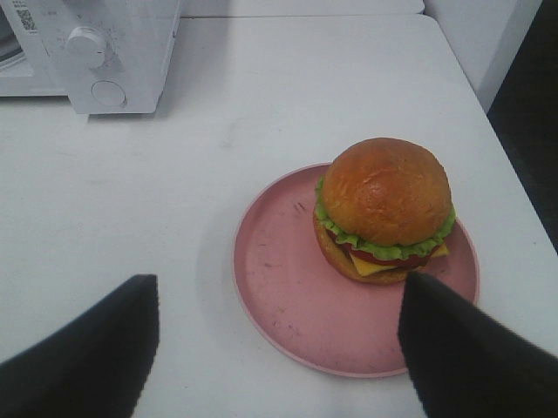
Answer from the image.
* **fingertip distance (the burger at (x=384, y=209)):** 0.222 m
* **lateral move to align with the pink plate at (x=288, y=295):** 0.012 m to the right
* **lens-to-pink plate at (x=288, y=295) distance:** 0.377 m
